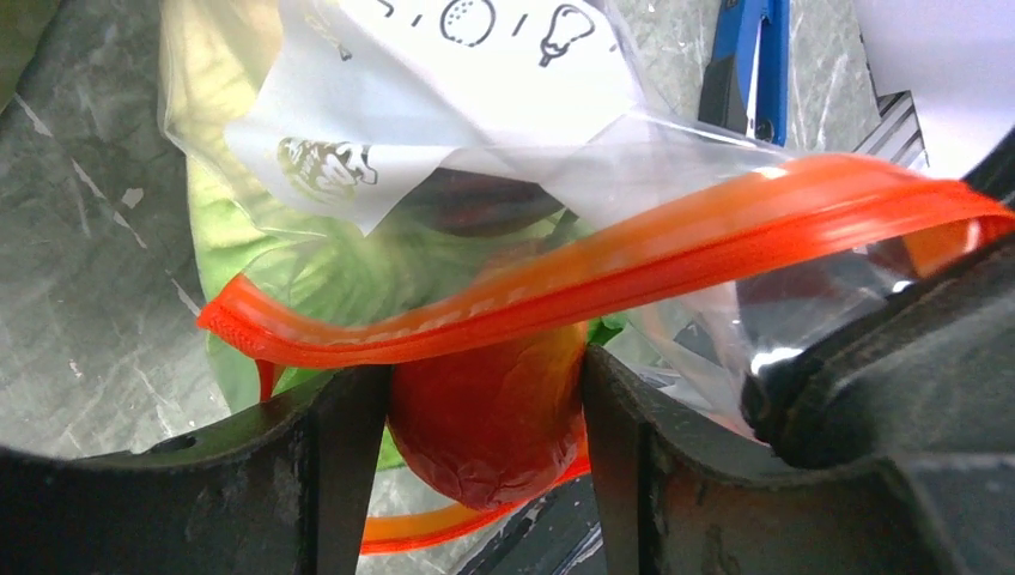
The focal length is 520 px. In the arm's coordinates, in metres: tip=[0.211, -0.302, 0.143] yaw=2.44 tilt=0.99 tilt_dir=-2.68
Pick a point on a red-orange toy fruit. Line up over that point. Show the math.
Red-orange toy fruit: at (484, 416)
Going straight down, the gripper lands at: (485, 351)
Gap right in the image ≈ -0.012 m
Gap up in the image ≈ -0.013 m
Image right, in the arm's axes = (cos(yaw), sin(yaw)) = (cos(2.44), sin(2.44)) = (-0.764, 0.645)
Image up, in the arm's axes = (-sin(yaw), cos(yaw)) = (-0.645, -0.764)
Move = gap right × image right + gap up × image up = -0.012 × (-0.764, 0.645) + (-0.013) × (-0.645, -0.764) = (0.018, 0.002) m
Target = tip + move = (0.211, -0.302) + (0.018, 0.002) = (0.229, -0.300) m
Length of the move = √(0.018² + 0.002²) = 0.018 m
Already lined up (within 0.02 m)? 0.018 < 0.02, so yes
